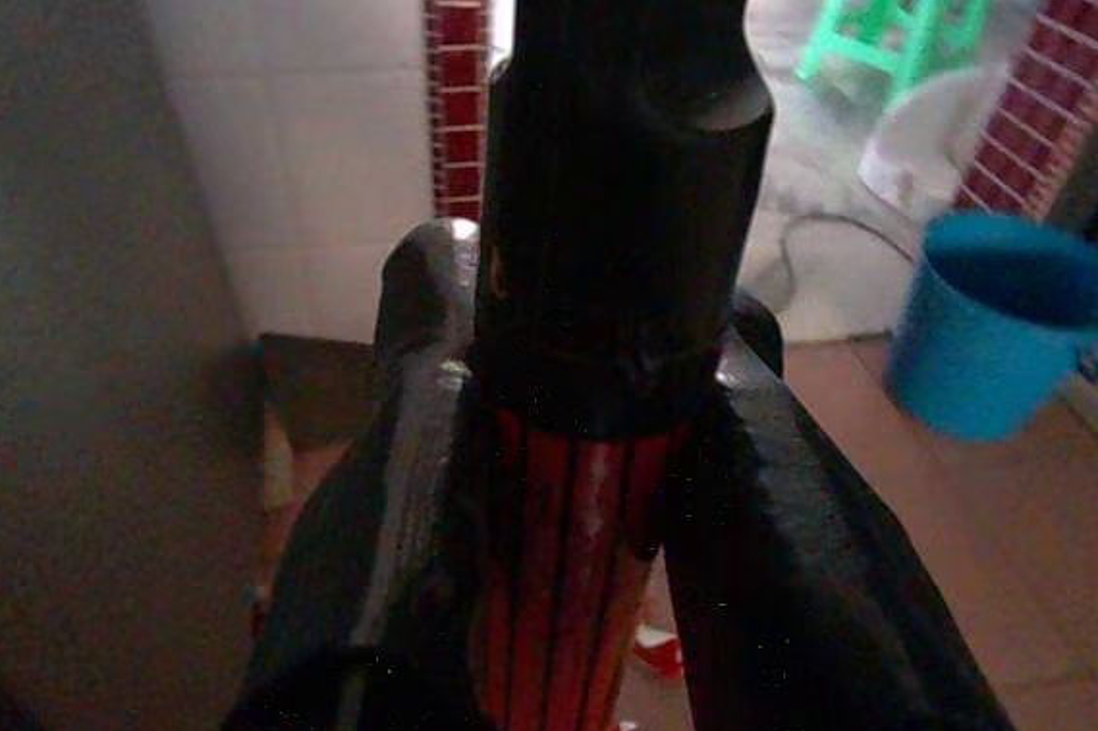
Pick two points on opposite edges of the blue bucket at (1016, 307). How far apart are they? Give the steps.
Real span ≈ 30.5 cm
Endpoints: (977, 441), (1041, 225)
Span in the image = sqrt((1041 - 977)^2 + (441 - 225)^2) = 225 px
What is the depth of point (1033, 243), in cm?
106.2
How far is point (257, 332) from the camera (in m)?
1.020
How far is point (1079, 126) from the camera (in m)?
1.073
